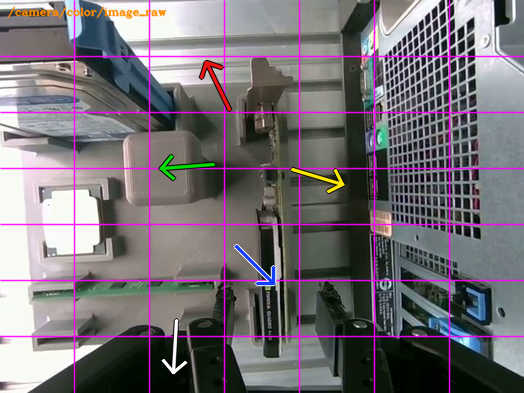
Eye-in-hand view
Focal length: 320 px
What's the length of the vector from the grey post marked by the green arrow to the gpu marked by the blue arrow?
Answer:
approximately 10.4 centimetres
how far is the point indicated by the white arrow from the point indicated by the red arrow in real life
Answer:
approximately 24.0 centimetres
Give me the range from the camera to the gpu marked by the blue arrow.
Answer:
approximately 19.3 centimetres
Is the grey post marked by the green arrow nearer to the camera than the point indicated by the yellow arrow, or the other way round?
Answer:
the grey post marked by the green arrow
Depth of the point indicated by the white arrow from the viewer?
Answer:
approximately 9.6 centimetres
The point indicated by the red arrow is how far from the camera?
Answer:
approximately 26.8 centimetres
